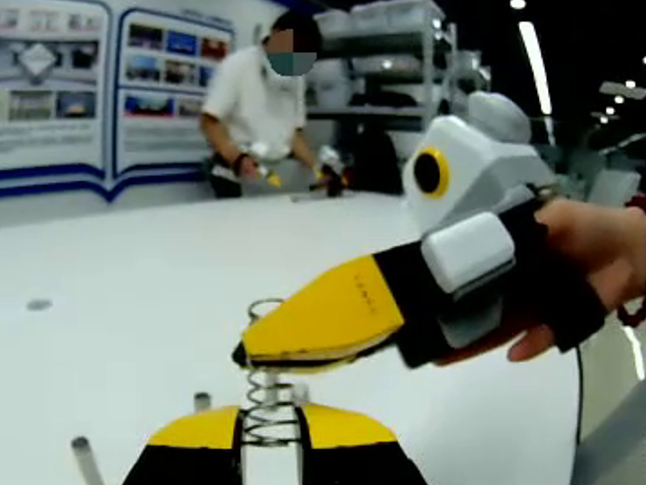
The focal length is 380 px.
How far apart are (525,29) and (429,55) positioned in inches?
119.93

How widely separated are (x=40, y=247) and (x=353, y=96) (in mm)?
2352

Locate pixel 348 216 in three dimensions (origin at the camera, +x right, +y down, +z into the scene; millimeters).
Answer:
(84, -86, 1262)

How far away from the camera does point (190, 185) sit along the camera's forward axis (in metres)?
2.633

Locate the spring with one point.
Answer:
(268, 389)

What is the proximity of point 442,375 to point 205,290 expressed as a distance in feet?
1.158

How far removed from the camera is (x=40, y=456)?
7.43 inches

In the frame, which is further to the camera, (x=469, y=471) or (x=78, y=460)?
(x=469, y=471)

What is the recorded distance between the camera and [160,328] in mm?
418

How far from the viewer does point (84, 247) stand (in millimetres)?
694

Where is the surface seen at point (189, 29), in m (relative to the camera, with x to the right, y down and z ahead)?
(-0.893, -1.501, 2.275)

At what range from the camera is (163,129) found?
91.55 inches

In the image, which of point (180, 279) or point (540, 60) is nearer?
point (180, 279)

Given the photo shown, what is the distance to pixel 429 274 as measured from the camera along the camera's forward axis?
12.6 centimetres

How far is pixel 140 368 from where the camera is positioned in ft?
1.091

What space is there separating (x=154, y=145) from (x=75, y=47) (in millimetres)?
859

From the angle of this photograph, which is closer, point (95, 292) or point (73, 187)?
point (95, 292)

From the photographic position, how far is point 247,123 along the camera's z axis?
1.579m

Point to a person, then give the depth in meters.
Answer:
[261,116], 1.597 meters
